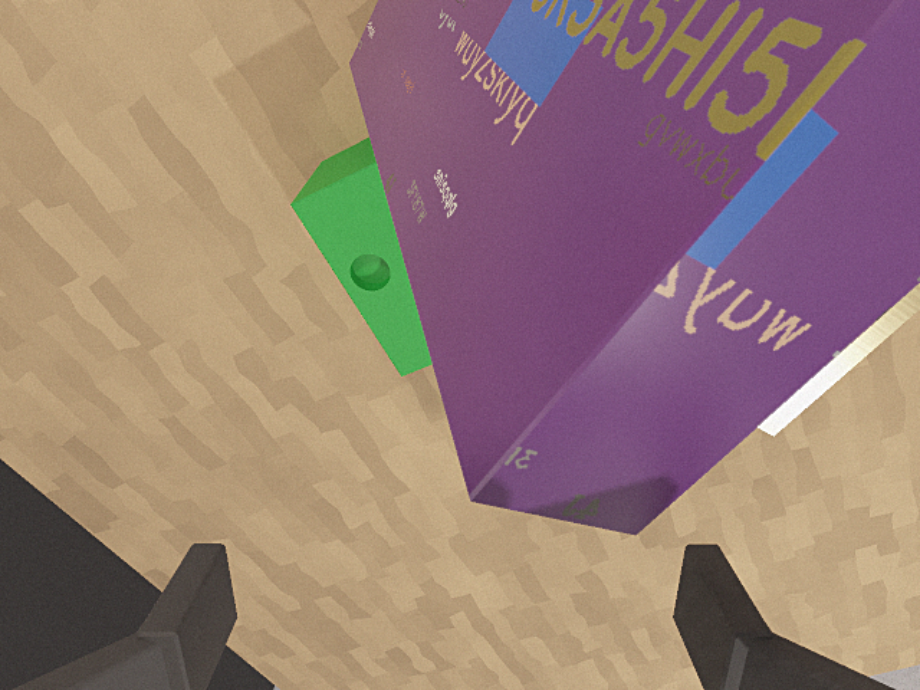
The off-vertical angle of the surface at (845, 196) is 76 degrees.
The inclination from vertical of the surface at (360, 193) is 90 degrees.
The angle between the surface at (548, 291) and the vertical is 14 degrees.
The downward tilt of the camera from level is 58 degrees.
